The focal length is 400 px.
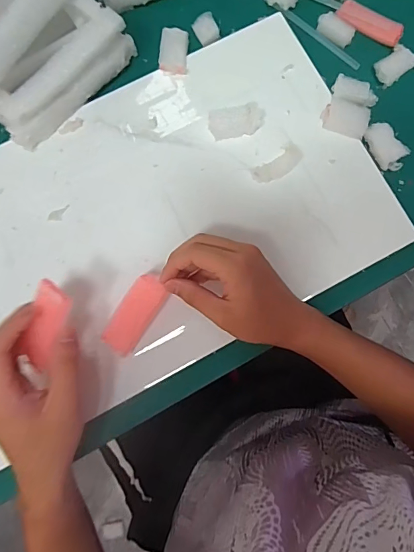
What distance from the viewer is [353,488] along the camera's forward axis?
0.31 metres

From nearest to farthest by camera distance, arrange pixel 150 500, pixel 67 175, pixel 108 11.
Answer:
pixel 108 11
pixel 67 175
pixel 150 500

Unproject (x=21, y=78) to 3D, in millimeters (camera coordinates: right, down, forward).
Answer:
(-176, -193, 385)

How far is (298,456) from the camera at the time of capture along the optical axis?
1.272ft

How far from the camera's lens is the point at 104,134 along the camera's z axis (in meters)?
0.43

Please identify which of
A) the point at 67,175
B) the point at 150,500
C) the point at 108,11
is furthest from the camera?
the point at 150,500

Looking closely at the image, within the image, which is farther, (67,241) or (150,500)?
(150,500)

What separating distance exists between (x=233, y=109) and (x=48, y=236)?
9.06 inches

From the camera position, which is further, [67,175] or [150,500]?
[150,500]

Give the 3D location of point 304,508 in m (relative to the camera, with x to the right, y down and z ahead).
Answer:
(0.079, 0.172, 0.342)

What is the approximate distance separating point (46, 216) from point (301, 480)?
344mm

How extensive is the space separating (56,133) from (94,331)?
0.695ft

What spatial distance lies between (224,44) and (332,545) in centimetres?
45.2

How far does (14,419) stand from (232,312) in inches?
6.96

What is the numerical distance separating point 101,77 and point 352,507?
44.5 centimetres

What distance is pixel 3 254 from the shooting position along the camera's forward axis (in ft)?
1.46

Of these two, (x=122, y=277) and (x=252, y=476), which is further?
(x=122, y=277)

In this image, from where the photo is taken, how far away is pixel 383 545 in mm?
250

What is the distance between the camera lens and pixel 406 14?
0.39 meters

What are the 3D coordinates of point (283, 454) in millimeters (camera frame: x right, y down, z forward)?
(72, 151, 386)

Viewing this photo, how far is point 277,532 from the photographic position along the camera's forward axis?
303 millimetres

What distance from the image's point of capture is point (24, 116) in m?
0.41

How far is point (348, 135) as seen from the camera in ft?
1.29
